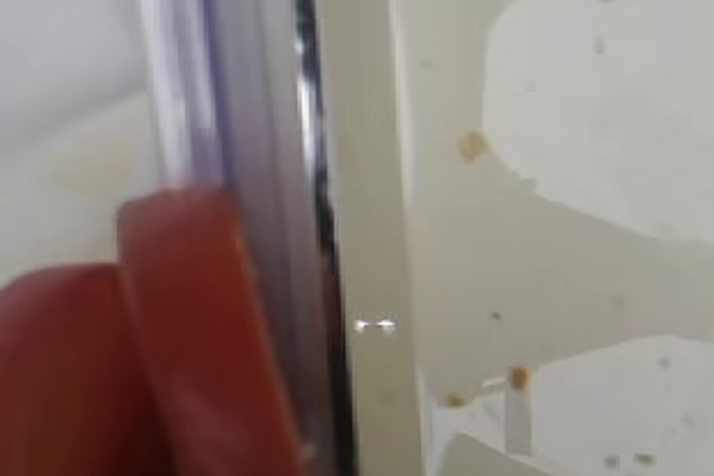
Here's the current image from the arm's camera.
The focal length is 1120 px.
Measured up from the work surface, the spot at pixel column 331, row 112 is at 0.0 cm.
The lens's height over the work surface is 15.1 cm.
